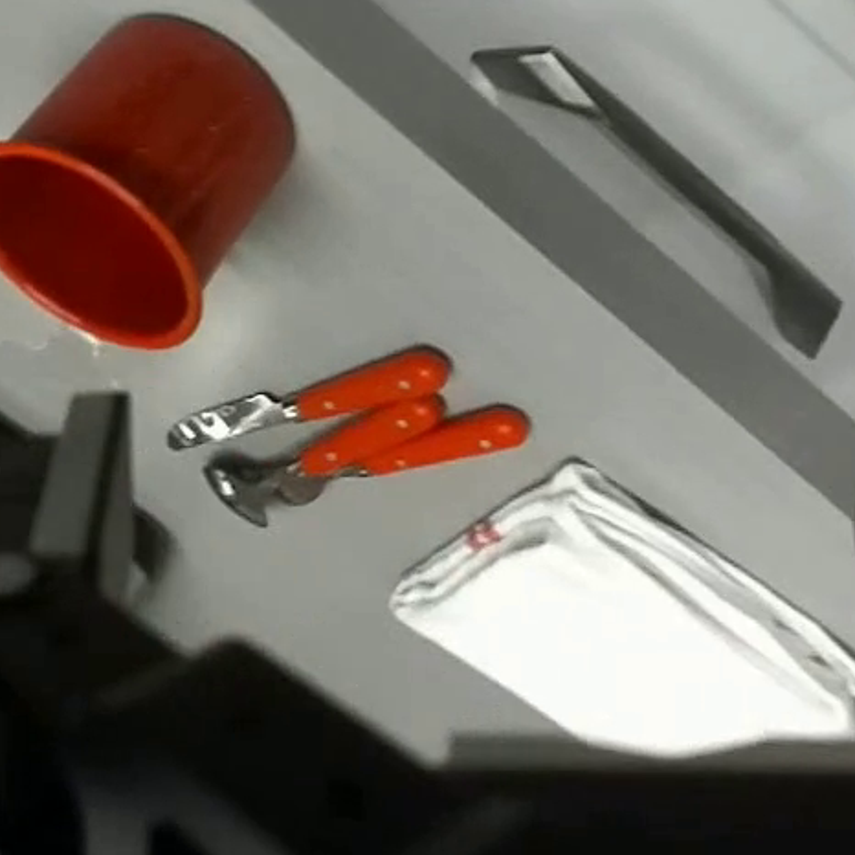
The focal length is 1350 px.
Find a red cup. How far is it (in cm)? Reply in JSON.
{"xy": [189, 173], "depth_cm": 42.5}
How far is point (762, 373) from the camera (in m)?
0.475
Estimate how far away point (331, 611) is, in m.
0.740
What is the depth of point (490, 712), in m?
0.740
